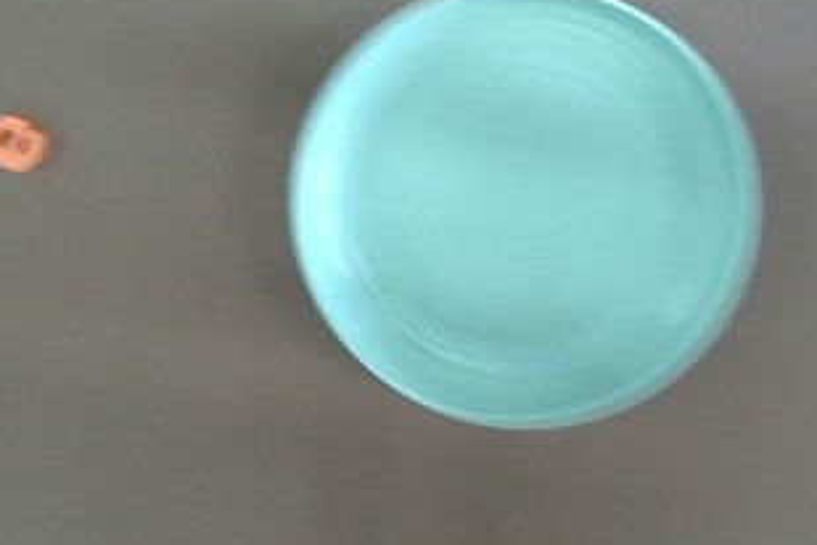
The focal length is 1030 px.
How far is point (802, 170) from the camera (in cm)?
45.3
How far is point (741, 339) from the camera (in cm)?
47.8
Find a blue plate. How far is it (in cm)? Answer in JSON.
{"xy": [530, 183], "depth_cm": 45.9}
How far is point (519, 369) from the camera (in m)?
0.477
